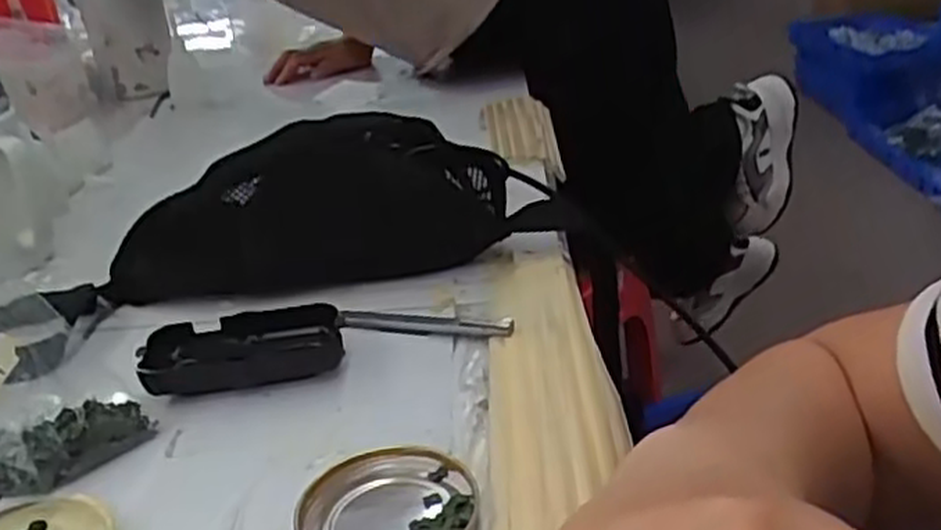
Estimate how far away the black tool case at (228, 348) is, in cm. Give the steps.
Endpoints: (137, 366), (341, 336)
True size ~ 11.8 cm
Size in pixels = sqrt((341 - 137)**2 + (366 - 336)**2) = 206 px
Focal length ~ 870 px
Distance = focal length * true size / size in pixels = 870 * 11.8 / 206 = 49.8 cm
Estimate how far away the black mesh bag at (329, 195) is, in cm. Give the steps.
Endpoints: (125, 235), (505, 190)
True size ~ 25.5 cm
Size in pixels = sqrt((505 - 125)**2 + (235 - 190)**2) = 383 px
Distance = focal length * true size / size in pixels = 870 * 25.5 / 383 = 57.9 cm
